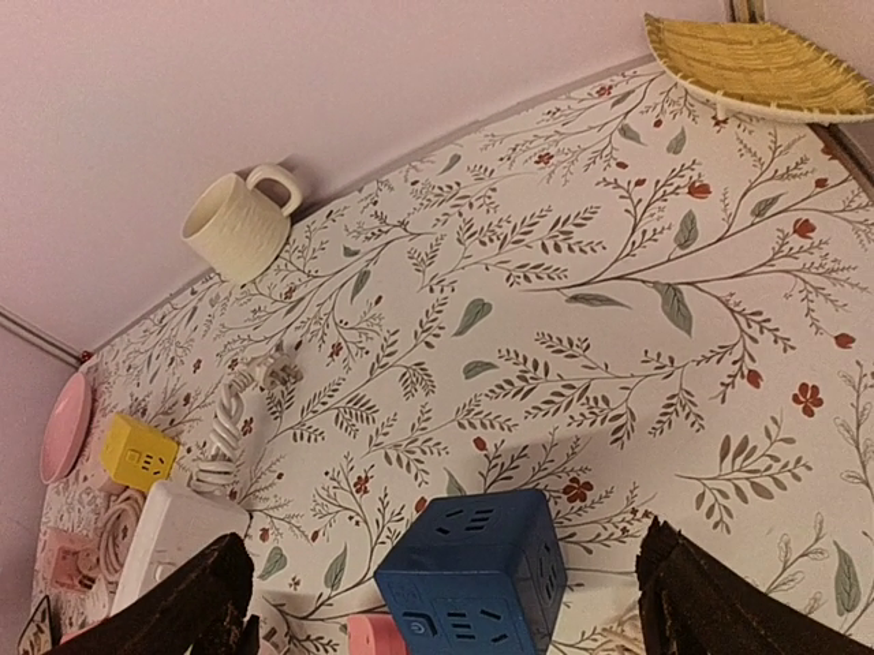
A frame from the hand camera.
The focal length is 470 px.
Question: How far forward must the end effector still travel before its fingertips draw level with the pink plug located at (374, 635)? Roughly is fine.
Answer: 4 cm

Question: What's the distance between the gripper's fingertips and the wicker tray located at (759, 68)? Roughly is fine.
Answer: 40 cm

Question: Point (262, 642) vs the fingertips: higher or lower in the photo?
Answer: lower

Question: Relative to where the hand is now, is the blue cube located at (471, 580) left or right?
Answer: right

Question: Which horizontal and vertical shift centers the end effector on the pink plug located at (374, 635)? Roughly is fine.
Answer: 3 cm left, then 13 cm down

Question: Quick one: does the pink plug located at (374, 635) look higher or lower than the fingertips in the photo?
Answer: lower

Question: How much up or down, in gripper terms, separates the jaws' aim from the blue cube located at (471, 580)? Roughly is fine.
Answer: 6 cm down

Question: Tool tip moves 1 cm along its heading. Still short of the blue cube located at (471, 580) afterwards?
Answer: yes

